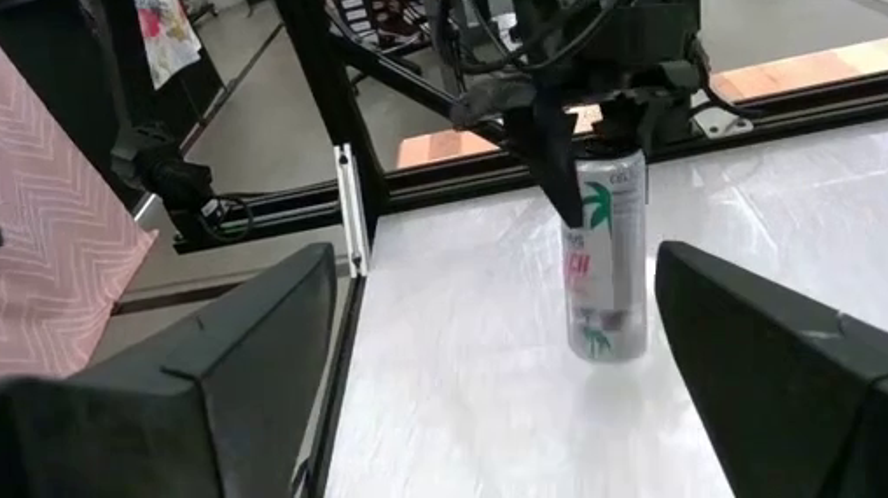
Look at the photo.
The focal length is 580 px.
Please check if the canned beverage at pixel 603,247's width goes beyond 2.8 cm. yes
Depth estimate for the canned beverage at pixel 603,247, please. ~38.3 cm
